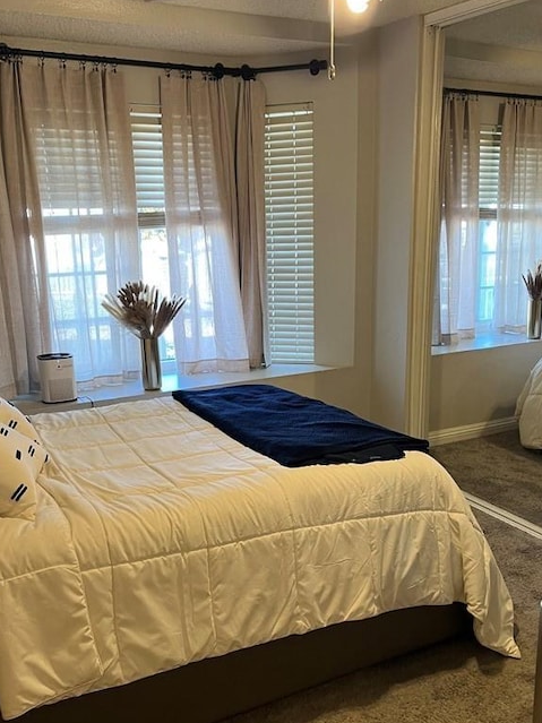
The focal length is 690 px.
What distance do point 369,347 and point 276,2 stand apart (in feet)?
6.73

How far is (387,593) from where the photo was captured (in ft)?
7.28

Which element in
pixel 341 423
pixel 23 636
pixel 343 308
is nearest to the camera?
pixel 23 636

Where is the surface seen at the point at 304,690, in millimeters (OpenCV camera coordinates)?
(113, 1094, 2216)

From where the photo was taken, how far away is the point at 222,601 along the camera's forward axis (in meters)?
1.97

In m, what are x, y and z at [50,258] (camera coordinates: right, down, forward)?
(-1.26, -0.58, 3.96)

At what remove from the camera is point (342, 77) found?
429 centimetres

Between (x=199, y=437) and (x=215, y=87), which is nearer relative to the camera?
(x=199, y=437)

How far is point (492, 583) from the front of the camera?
2.37 meters

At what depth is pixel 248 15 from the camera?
3859mm

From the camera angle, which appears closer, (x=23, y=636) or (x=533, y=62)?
(x=23, y=636)

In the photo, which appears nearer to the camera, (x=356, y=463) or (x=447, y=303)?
(x=356, y=463)

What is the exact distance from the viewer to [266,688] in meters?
2.10

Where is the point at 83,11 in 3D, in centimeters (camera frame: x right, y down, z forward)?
(-92, -171, 351)

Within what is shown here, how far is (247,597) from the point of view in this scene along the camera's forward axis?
2000 millimetres

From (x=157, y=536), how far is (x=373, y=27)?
346cm

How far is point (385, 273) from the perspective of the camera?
4.35 meters

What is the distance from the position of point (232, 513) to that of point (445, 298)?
8.72 feet

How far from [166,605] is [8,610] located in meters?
0.42

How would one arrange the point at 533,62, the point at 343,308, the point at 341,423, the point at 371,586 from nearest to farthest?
the point at 371,586 → the point at 341,423 → the point at 533,62 → the point at 343,308

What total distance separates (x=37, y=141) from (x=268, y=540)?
2.82 m

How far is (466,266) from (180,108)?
196cm

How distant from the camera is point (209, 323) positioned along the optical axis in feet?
14.7
